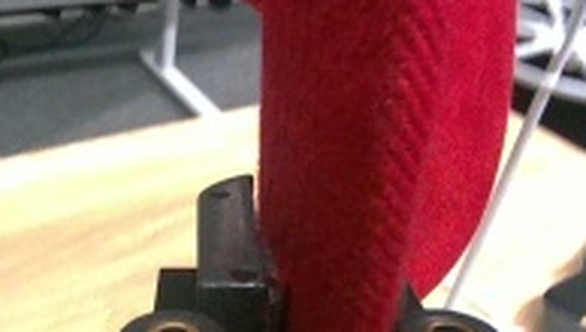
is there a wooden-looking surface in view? yes, there's a pale wood-look surface behind the gripper.
How far away does the red cloth at column 388, row 76 sit from the point where this was shot (m)? 0.067
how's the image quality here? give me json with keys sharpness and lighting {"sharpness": "soft and a bit blurry", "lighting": "bright on the tabletop, darker in the background"}
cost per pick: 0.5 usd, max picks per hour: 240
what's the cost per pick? 0.5 usd
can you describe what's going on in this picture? a big red fabric item with a ribbed texture fills the middle of the view, right next to a black gripper finger. behind it is a light wood-look tabletop, with a grey floor and some pale metal legs in the background. a thin whitish cable or rod runs down the right side.
